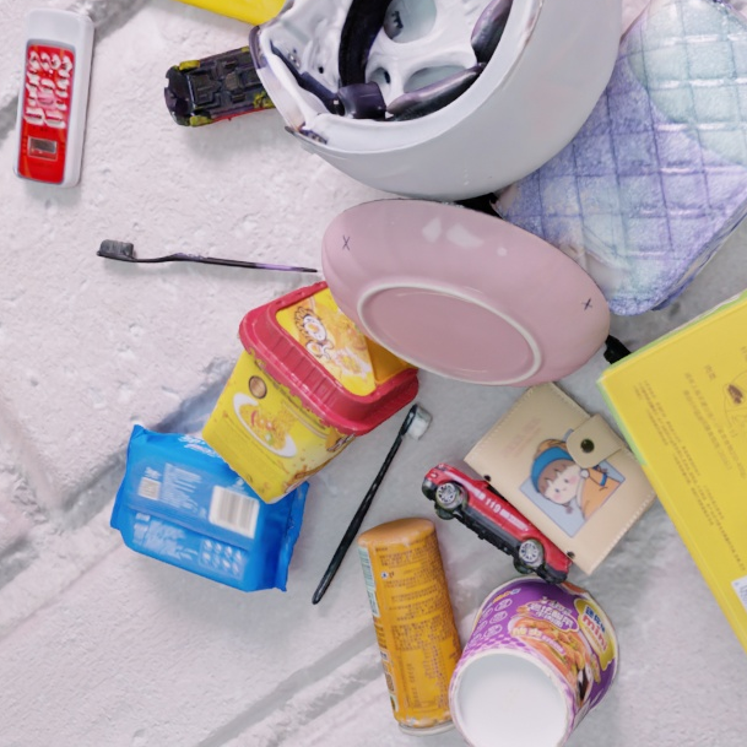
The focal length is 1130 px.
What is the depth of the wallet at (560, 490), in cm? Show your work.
Edges: (501, 416), (626, 533)
Actual size ≈ 11.7 cm
Size in the image = √((626 - 501)² + (533 - 416)²) = 171 px
Depth = focal length · actual size / size in the image = 1130 · 11.7 / 171 = 77.3 cm
